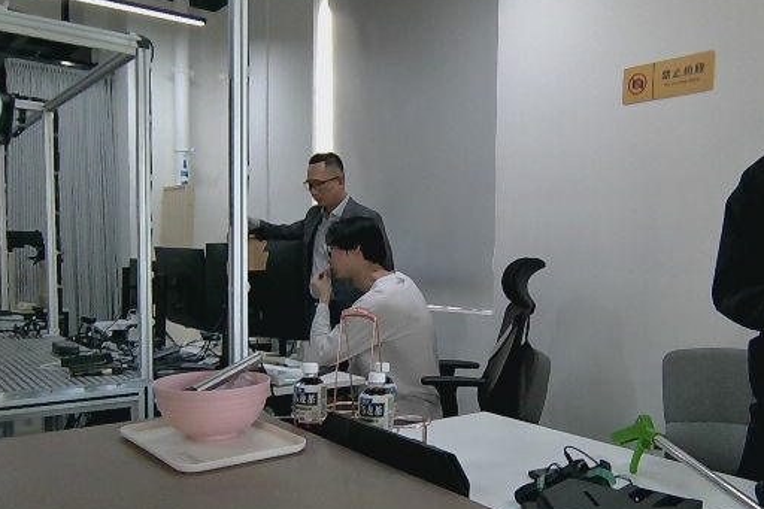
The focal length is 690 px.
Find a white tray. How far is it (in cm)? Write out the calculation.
Position in the image: (264, 439)
Opposite edges: (137, 444), (303, 447)
Span in pixels = sqrt((303 - 137)^2 + (447 - 444)^2) = 166 px
Physical span: about 26.9 cm
Distance from the camera = focal length * physical span / span in pixels = 690 * 26.9 / 166 = 111.8 cm
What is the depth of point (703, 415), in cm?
235.5
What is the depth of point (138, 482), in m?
0.968
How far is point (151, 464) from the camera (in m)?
1.053
